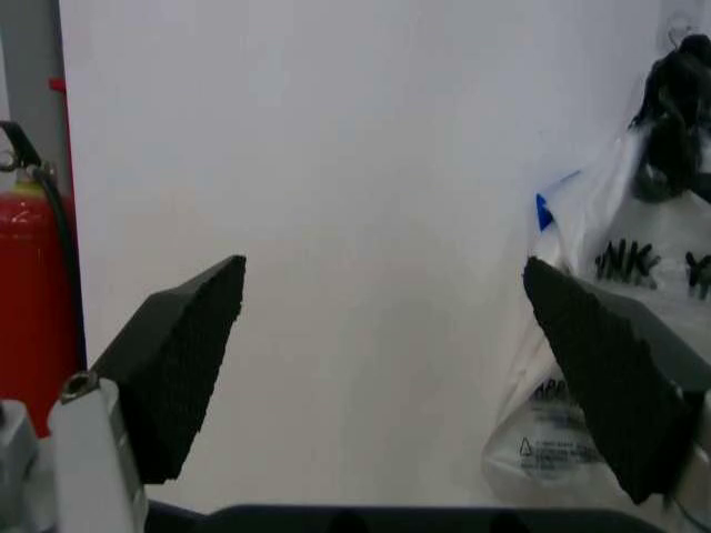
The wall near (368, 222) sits 48cm from the camera.
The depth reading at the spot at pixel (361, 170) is 47cm.
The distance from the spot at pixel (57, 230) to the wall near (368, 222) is 49cm.
